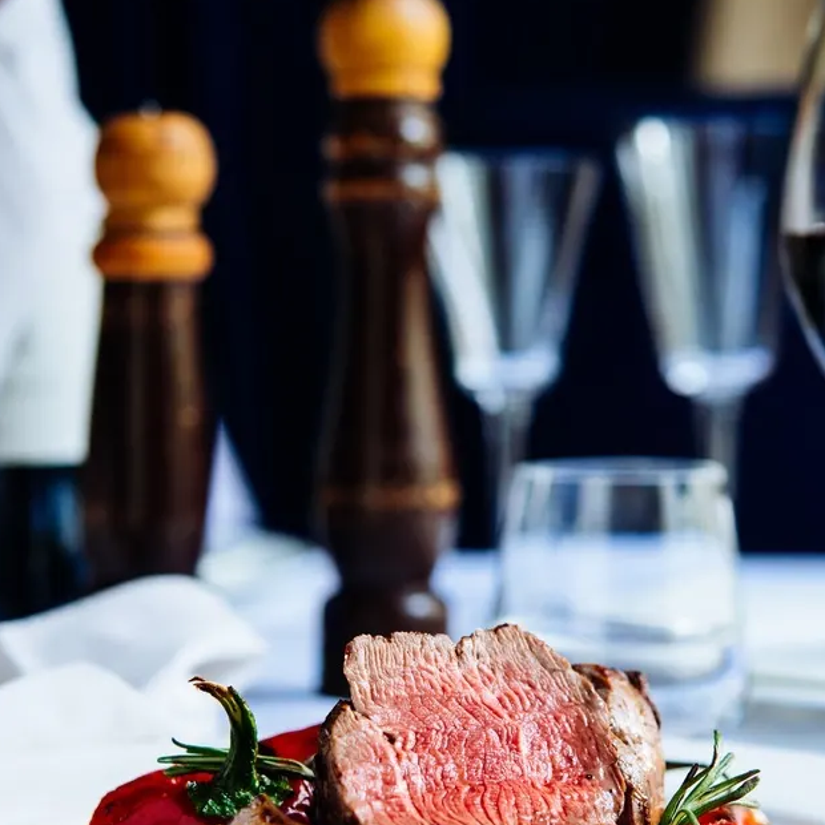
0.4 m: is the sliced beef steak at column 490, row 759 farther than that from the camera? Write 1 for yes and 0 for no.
1
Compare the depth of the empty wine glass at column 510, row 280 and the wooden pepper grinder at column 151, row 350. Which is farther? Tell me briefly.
The empty wine glass is the farther one.
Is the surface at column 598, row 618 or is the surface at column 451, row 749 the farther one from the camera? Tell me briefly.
The more distant is the surface at column 598, row 618.
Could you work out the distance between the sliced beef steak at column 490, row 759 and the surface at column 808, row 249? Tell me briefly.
Approximately 0.290 m.
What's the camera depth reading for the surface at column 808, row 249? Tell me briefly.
It's 1.001 m away.
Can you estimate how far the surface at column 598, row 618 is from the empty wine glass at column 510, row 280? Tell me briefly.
0.368 m or so.
